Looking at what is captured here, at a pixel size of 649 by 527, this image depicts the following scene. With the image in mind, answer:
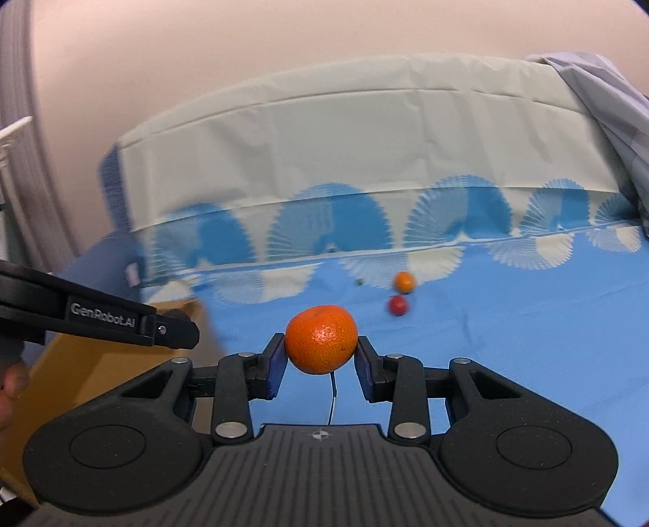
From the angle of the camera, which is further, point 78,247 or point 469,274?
point 78,247

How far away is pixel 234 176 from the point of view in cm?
61.1

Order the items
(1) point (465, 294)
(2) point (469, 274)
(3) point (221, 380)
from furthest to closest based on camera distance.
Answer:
1. (2) point (469, 274)
2. (1) point (465, 294)
3. (3) point (221, 380)

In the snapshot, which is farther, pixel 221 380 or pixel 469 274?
pixel 469 274

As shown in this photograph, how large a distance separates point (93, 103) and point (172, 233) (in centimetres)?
59.4

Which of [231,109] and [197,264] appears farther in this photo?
[197,264]

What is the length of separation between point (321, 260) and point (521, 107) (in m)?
0.592

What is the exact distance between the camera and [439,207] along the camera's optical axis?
0.608 meters

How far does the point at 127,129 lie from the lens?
70.7 cm

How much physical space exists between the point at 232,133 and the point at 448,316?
55.2 cm

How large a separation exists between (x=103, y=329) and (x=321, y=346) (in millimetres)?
91

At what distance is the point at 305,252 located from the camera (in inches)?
25.96

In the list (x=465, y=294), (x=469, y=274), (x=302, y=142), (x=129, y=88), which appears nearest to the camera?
(x=465, y=294)

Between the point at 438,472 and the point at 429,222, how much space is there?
24.83 inches

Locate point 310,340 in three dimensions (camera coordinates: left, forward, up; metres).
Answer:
(0.005, 0.123, -0.029)

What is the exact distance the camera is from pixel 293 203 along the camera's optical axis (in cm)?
62.5

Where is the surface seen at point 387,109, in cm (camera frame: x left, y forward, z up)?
(-13.5, 55.2, 33.2)

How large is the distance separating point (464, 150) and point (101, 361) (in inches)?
32.94

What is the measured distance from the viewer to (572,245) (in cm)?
51.9

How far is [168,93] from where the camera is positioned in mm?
655

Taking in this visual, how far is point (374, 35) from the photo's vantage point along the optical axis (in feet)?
1.866

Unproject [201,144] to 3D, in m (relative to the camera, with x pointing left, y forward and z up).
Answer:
(0.263, 0.589, 0.279)

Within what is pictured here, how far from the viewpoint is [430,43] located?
56.5 centimetres
